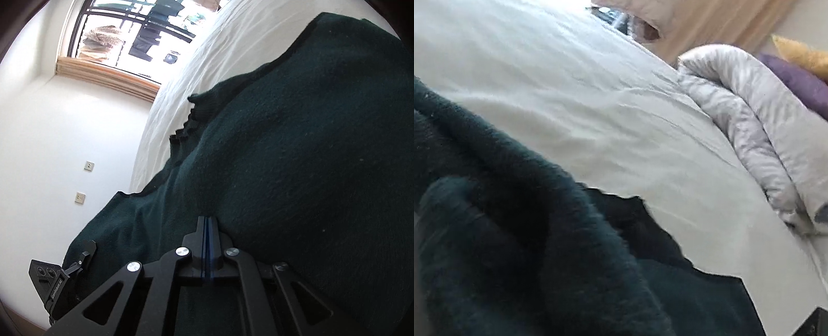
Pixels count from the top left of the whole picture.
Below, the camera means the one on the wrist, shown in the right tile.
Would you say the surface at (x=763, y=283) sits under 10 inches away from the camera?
no
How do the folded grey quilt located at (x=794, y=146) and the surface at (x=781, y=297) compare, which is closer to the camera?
surface at (x=781, y=297)
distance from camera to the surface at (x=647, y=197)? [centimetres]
50
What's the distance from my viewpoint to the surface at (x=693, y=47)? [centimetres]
245
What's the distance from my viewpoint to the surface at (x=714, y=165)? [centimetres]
90
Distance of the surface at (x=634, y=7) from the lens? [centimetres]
211
